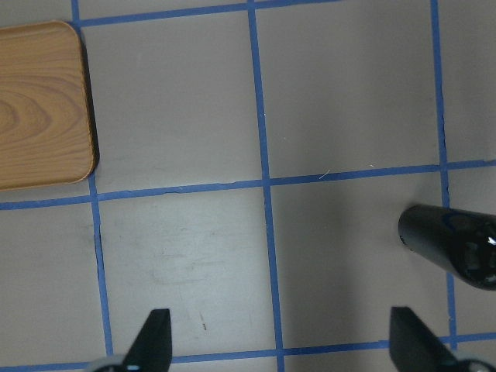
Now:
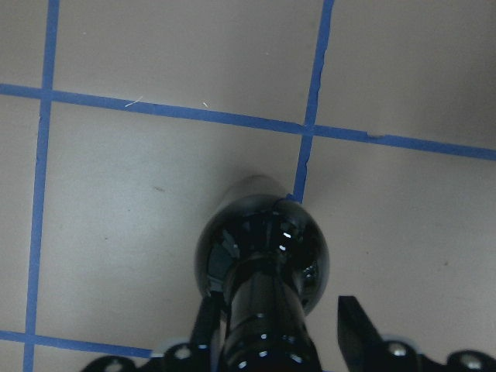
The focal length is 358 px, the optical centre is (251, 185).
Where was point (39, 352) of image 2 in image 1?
[287, 360]
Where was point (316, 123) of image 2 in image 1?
[448, 161]
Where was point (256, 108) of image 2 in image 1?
[406, 160]
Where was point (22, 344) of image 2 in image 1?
[275, 357]
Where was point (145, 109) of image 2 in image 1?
[332, 178]
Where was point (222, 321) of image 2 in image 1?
on the gripper
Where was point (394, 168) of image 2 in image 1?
out of view
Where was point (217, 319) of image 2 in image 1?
on the gripper
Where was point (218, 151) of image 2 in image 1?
[386, 194]
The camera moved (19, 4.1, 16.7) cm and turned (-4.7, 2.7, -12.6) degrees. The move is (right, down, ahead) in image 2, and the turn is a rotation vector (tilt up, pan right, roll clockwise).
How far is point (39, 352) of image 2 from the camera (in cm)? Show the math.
In image 1: (287, 360)
Lens distortion: small
Without the rotation = (287, 360) rotated by (4.7, -2.7, 12.6) degrees = (235, 327)
Shift in x = 235 - 39 = 196 px
Pixels from centre = 235 - 251 = -16 px
Depth = (focal length * move right - pixels from centre * move ahead) / shift = (358 * 19 - (-16) * 16.7) / 196 = (6802 - (-267.2)) / 196 = 7069.2 / 196 = 36.1 cm
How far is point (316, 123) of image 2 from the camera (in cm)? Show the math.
In image 1: (448, 161)
Lens distortion: small
Without the rotation = (448, 161) rotated by (4.7, -2.7, 12.6) degrees = (431, 173)
Shift in x = 431 - 316 = 115 px
Pixels from centre = 431 - 251 = 180 px
Depth = (focal length * move right - pixels from centre * move ahead) / shift = (358 * 19 - 180 * 16.7) / 115 = (6802 - 3006) / 115 = 3796 / 115 = 33.0 cm
